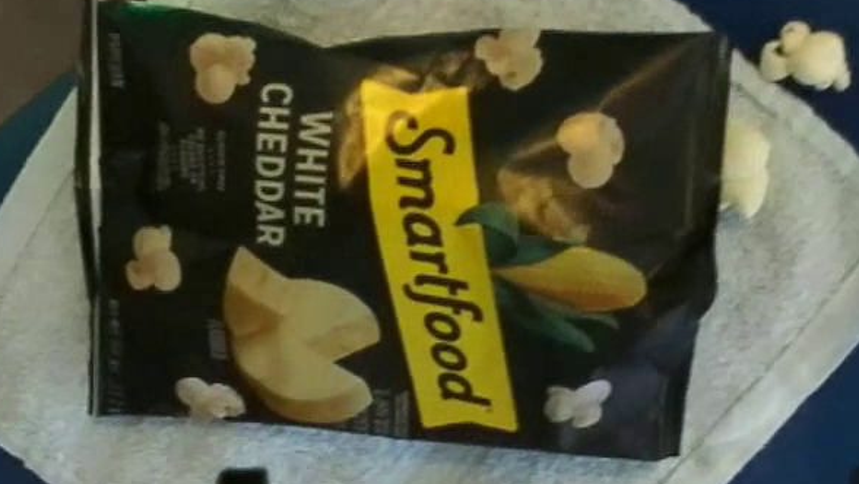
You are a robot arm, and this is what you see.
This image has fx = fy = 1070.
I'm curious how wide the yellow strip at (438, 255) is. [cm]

2.8 centimeters

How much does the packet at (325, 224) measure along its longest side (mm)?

Maybe 183 millimeters.

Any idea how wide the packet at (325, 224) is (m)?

Looks like 0.115 meters.

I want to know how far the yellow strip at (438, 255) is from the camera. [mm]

The depth is 290 millimeters.

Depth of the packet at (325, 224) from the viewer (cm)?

Looks like 29.2 centimeters.

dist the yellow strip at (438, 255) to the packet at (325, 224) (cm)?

Straight line: 3.2 centimeters.

